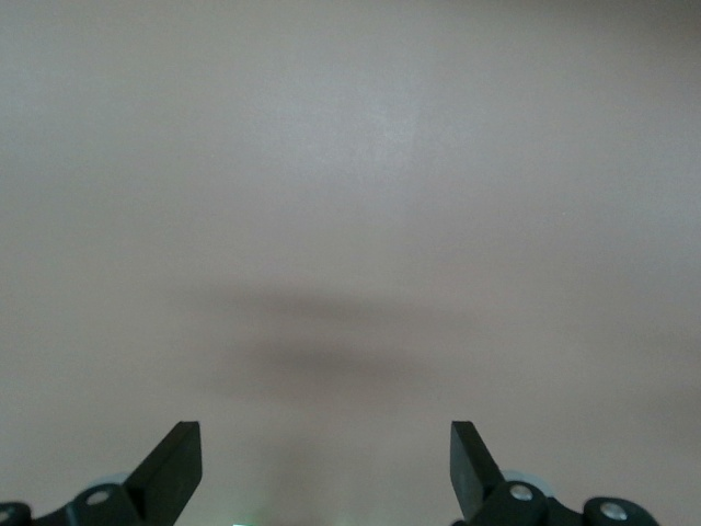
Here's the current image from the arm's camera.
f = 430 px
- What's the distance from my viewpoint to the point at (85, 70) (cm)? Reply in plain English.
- The camera sees the point at (85, 70) at a depth of 55.8 centimetres.
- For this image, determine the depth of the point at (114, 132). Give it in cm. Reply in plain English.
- In this image, the depth of the point at (114, 132) is roughly 57.1 centimetres.
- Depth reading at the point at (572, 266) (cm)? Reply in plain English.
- From the viewpoint of this photo, the point at (572, 266) is 59.4 centimetres away.
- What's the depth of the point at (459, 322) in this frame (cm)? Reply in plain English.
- From where the picture was taken, the point at (459, 322) is about 60.9 centimetres away.
